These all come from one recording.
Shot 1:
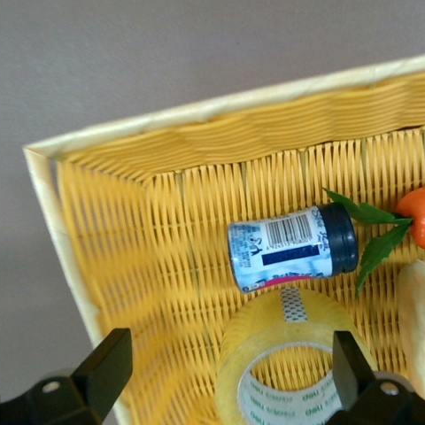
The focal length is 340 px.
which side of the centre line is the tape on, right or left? right
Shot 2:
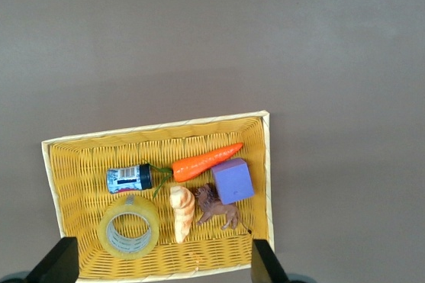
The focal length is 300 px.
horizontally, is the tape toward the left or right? left
